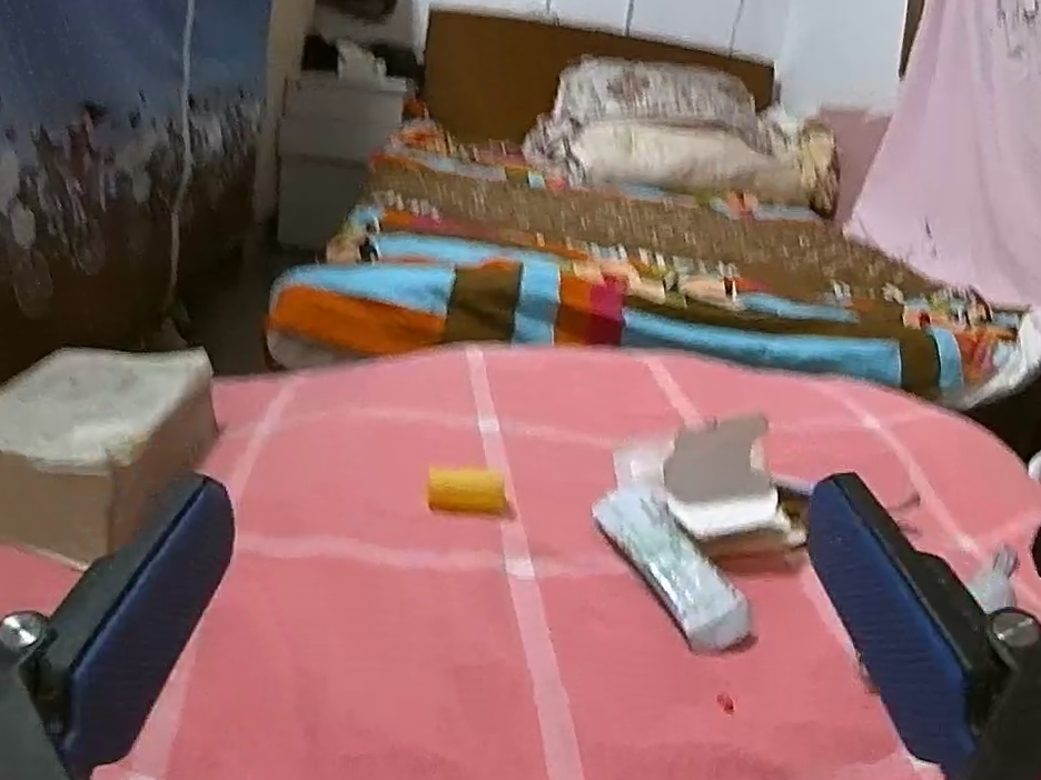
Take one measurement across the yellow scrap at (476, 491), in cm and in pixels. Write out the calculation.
Physical span: about 3.0 cm
Endpoints: (425, 488), (508, 493)
Span in the image = sqrt((508 - 425)^2 + (493 - 488)^2) = 83 px
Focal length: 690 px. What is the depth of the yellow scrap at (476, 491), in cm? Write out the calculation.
Depth = focal length * physical span / span in the image = 690 * 3.0 / 83 = 24.9 cm
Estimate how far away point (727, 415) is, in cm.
34.0
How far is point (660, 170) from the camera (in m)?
2.04
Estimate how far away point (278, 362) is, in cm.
65.3
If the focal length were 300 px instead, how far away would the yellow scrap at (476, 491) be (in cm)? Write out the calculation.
Depth = focal length * physical span / span in the image = 300 * 3.0 / 83 = 10.8 cm
